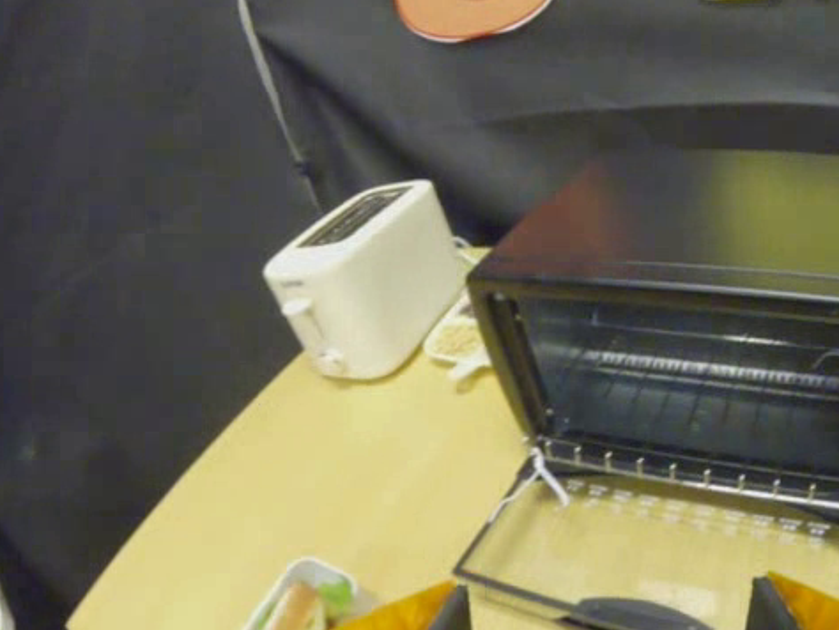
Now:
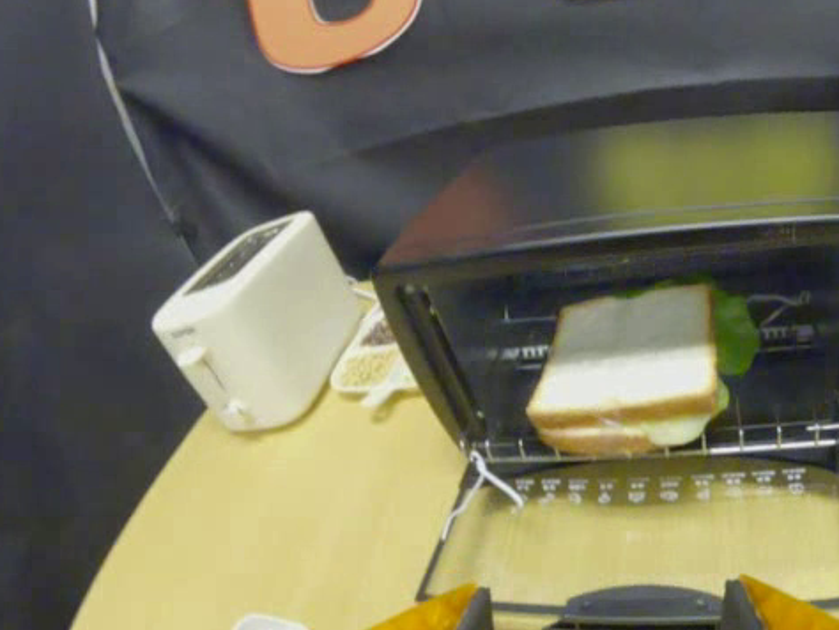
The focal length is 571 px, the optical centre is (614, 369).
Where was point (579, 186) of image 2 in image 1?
[683, 213]
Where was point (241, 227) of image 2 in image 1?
[364, 181]
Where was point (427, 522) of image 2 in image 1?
[481, 502]
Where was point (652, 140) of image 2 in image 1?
[764, 172]
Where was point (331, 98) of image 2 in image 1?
[463, 67]
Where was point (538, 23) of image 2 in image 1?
[673, 21]
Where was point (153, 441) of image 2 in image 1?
[246, 373]
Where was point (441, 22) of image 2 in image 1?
[576, 7]
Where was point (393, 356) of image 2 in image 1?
[487, 336]
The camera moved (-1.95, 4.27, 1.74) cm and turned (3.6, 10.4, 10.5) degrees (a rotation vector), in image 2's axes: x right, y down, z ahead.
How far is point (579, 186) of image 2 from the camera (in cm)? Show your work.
Match in image 1: (683, 213)
Lens distortion: too large to triangulate
Depth ≈ 32.0 cm
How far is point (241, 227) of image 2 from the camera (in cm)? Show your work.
Match in image 1: (364, 181)
Lens distortion: too large to triangulate
Depth ≈ 74.5 cm
